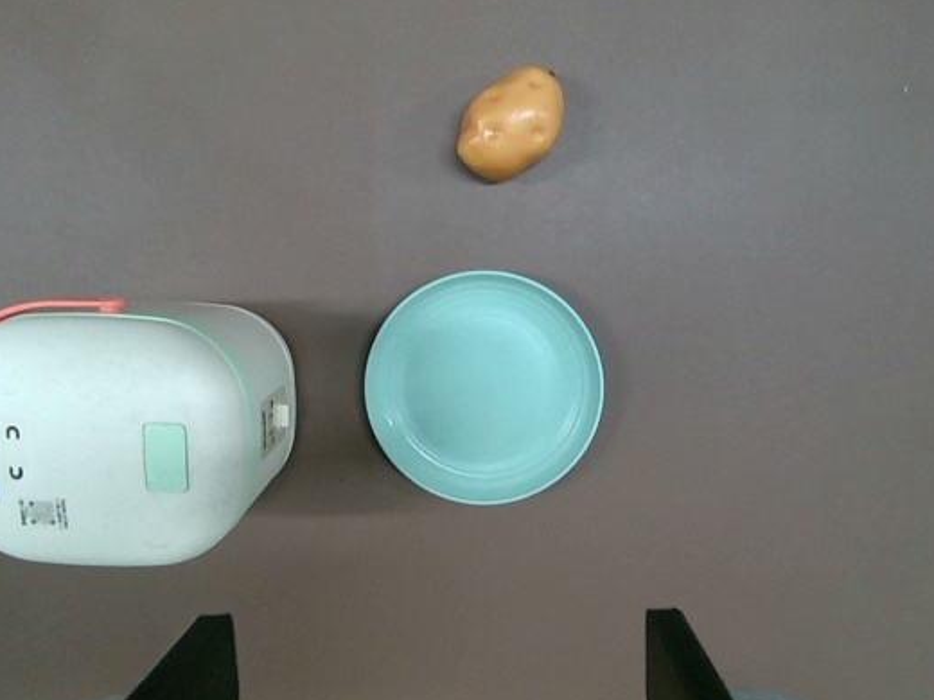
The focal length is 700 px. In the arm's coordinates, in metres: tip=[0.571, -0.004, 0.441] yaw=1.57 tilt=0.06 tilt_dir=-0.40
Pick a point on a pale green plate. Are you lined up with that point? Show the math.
Pale green plate: pixel (485, 372)
Where the gripper would land: (493, 335)
Gap right in the image ≈ -0.007 m
Gap up in the image ≈ -0.032 m
Image right, in the arm's axes = (cos(yaw), sin(yaw)) = (cos(1.57), sin(1.57)) = (0.001, 1.000)
Image up, in the arm's axes = (-sin(yaw), cos(yaw)) = (-1.000, 0.001)
Move = gap right · image right + gap up · image up = -0.007 · (0.001, 1.000) + (-0.032) · (-1.000, 0.001) = (0.032, -0.007) m
Target = tip + move = (0.571, -0.004) + (0.032, -0.007) = (0.603, -0.011) m
Length of the move = √(0.032² + (-0.007)²) = 0.033 m
Lined up (within 0.02 m)? 0.033 ≥ 0.02, so no
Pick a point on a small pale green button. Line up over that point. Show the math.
Small pale green button: pixel (166, 440)
Where the gripper would land: (493, 335)
Gap right in the image ≈ -0.196 m
Gap up in the image ≈ -0.037 m
Image right, in the arm's axes = (cos(yaw), sin(yaw)) = (cos(1.57), sin(1.57)) = (0.001, 1.000)
Image up, in the arm's axes = (-sin(yaw), cos(yaw)) = (-1.000, 0.001)
Move = gap right · image right + gap up · image up = -0.196 · (0.001, 1.000) + (-0.037) · (-1.000, 0.001) = (0.037, -0.196) m
Target = tip + move = (0.571, -0.004) + (0.037, -0.196) = (0.608, -0.200) m
Length of the move = √(0.037² + (-0.196)²) = 0.199 m
Lined up to begin with (within 0.02 m)? 0.199 ≥ 0.02, so no
